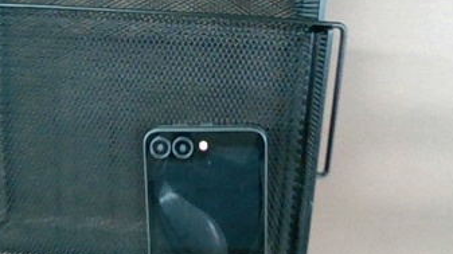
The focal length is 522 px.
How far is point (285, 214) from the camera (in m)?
0.333
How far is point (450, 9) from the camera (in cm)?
40.5
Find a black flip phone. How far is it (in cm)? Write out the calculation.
Pixel: (205, 194)
Edges: (145, 194), (266, 194)
Size in the image = 266 - 145 = 121 px
Actual size ≈ 7.1 cm
Distance = focal length * actual size / size in the image = 522 * 7.1 / 121 = 30.6 cm
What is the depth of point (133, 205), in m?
0.457
